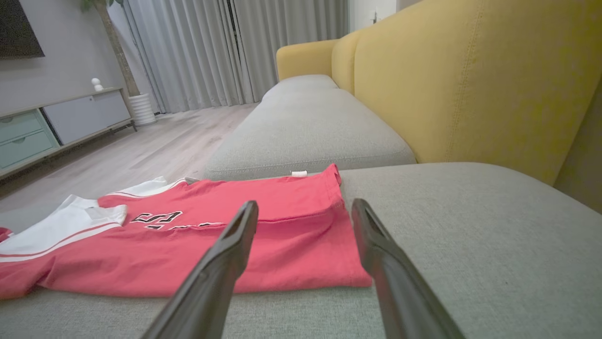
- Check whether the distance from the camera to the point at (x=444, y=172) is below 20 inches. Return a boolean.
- true
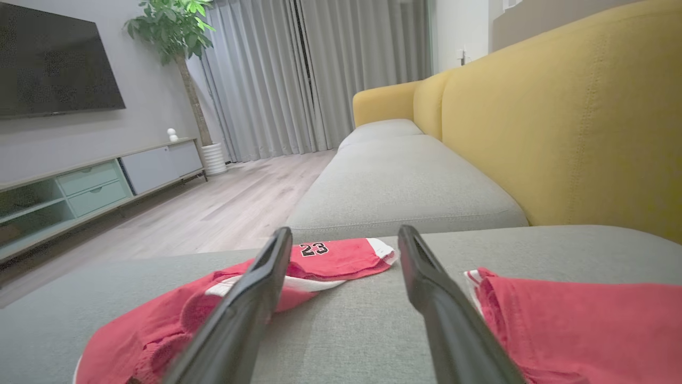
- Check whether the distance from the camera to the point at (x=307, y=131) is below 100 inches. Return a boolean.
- false
